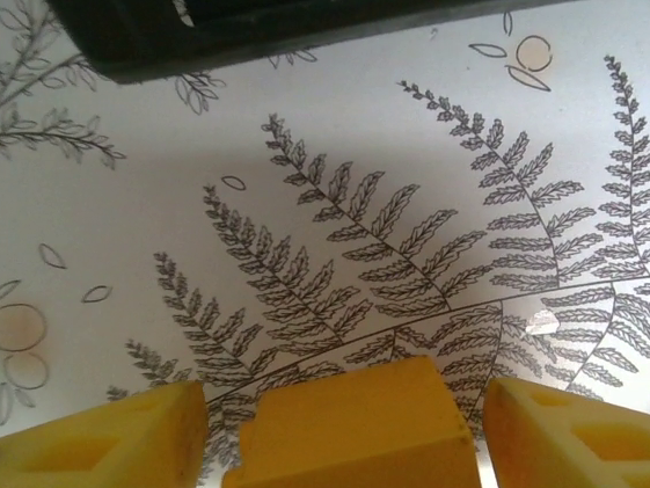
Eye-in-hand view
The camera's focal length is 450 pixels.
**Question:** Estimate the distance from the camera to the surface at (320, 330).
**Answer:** It's roughly 100 millimetres from the lens.

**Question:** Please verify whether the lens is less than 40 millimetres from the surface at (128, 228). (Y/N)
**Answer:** N

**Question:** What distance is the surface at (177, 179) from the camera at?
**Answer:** I'd say 96 millimetres.

